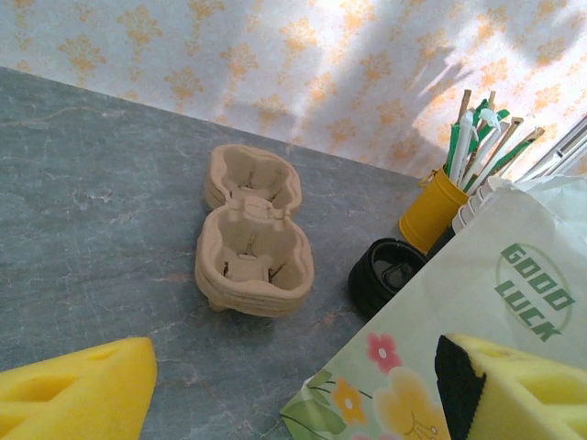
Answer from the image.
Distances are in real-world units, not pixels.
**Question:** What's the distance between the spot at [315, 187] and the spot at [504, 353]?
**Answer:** 49.6 cm

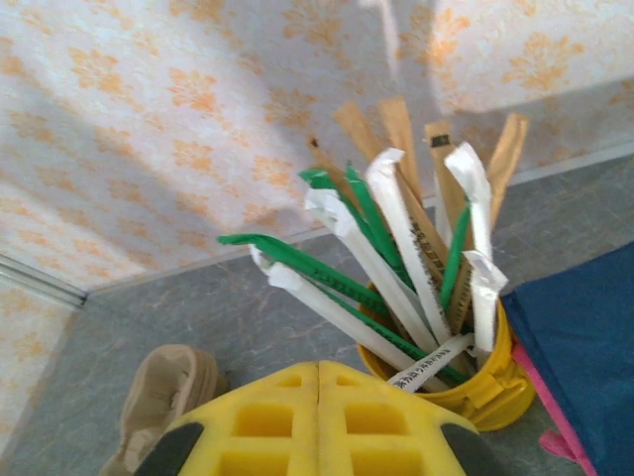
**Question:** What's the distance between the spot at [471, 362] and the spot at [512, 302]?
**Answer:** 5.8 cm

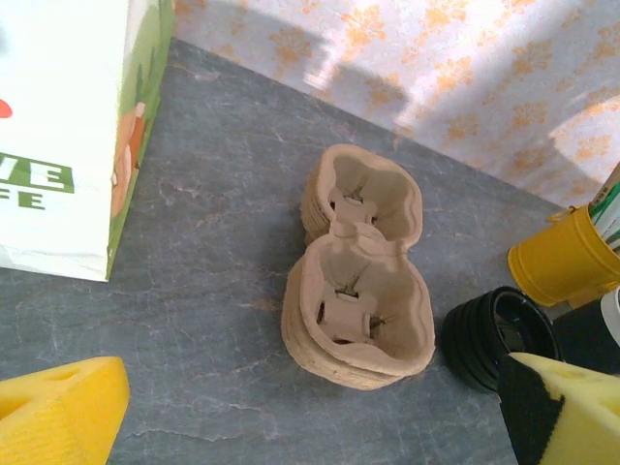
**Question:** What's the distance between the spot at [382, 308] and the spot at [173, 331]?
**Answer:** 16.8 cm

